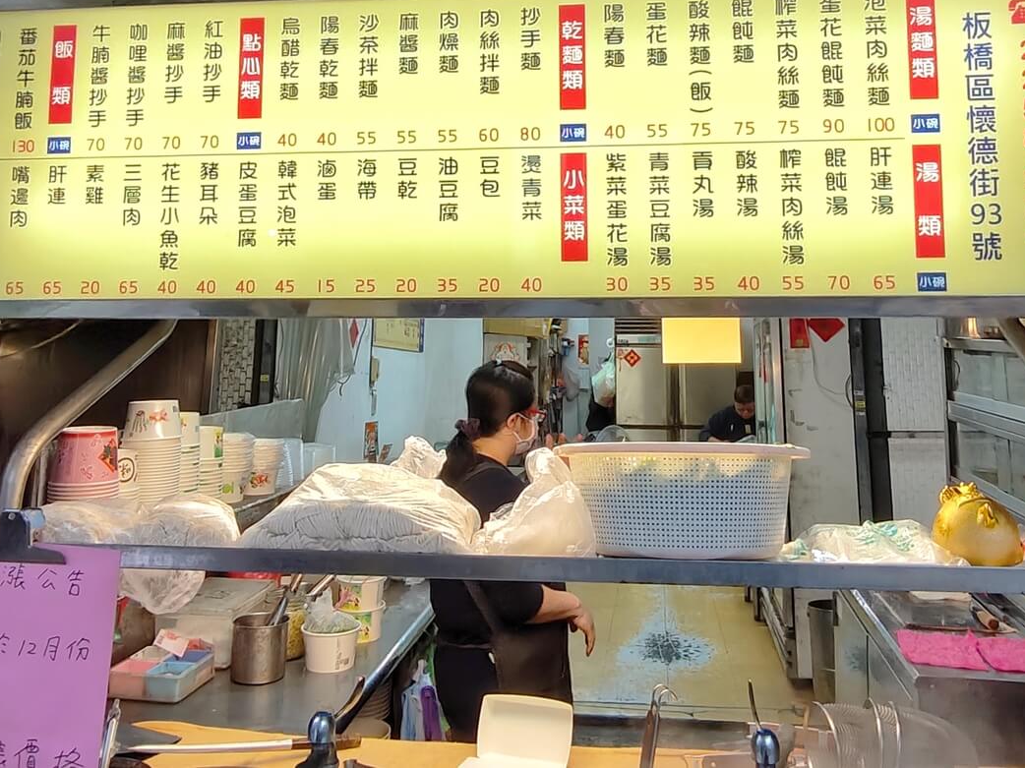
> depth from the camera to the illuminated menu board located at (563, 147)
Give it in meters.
1.55 m
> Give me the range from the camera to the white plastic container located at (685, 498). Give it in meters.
1.47 m
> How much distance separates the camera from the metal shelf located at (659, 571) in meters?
1.42 m
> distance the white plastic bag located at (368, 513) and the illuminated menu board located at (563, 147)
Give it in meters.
0.77 m
